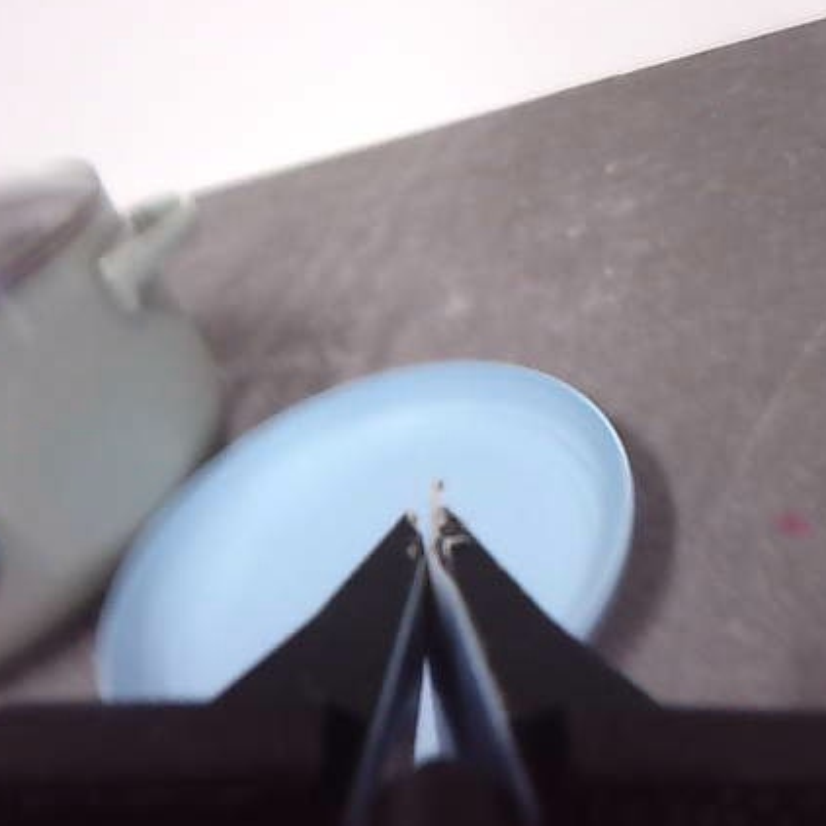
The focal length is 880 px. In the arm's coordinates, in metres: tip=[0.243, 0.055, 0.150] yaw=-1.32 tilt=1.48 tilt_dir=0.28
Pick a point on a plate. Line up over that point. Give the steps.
Plate: pixel (272, 524)
Spot straight below the gripper: below the image
Gap right in the image ≈ -0.108 m
Gap up in the image ≈ 0.195 m
Image right, in the arm's axes = (cos(yaw), sin(yaw)) = (cos(-1.32), sin(-1.32)) = (0.248, -0.969)
Image up, in the arm's axes = (-sin(yaw), cos(yaw)) = (0.969, 0.248)
Move = gap right × image right + gap up × image up = -0.108 × (0.248, -0.969) + 0.195 × (0.969, 0.248) = (0.162, 0.153) m
New position = tip + move = (0.243, 0.055) + (0.162, 0.153) = (0.405, 0.208) m
Distance to move = √(0.162² + 0.153²) = 0.223 m
Already lined up (within 0.02 m)? 0.223 ≥ 0.02, so no
